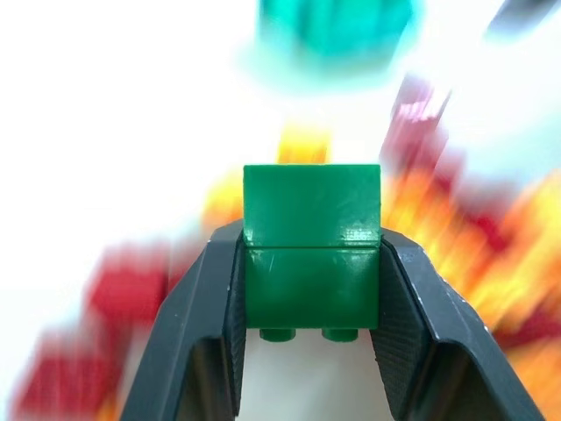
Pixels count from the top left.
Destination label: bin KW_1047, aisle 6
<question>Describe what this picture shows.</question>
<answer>A dark gripper holds green toy building bricks in front of a pale surface scattered with blurry red, orange and teal pieces.</answer>
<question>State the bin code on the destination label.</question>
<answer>The bin code is KW_1047.</answer>
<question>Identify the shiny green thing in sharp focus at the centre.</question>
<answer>It looks like a pair of stacked toy building bricks.</answer>
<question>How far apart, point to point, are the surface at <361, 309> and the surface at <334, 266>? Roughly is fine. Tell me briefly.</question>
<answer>Roughly 0.01 m in a straight line.</answer>
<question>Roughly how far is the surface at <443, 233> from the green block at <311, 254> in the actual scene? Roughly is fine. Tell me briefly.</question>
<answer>Straight line: 0.10 m.</answer>
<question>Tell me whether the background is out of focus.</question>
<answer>Yes, it is blurry.</answer>
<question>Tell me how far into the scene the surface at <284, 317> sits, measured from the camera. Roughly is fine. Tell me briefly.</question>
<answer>Somewhere near 0.08 m.</answer>
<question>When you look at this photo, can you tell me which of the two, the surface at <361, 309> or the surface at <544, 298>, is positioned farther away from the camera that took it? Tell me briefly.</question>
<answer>The surface at <544, 298>, by depth.</answer>
